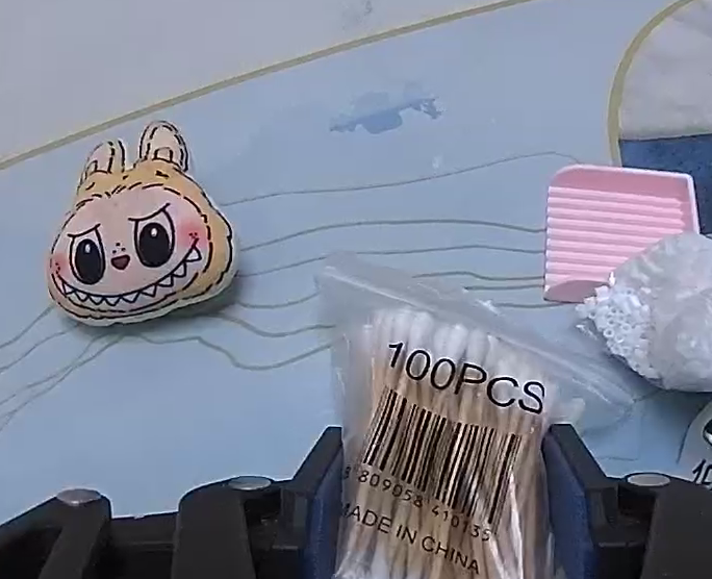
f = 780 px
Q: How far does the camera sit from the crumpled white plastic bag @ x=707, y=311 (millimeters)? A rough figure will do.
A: 163 mm
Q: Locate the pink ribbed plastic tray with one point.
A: x=618, y=233
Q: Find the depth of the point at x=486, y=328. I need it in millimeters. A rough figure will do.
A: 160 mm
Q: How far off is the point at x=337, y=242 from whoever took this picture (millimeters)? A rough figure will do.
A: 224 mm
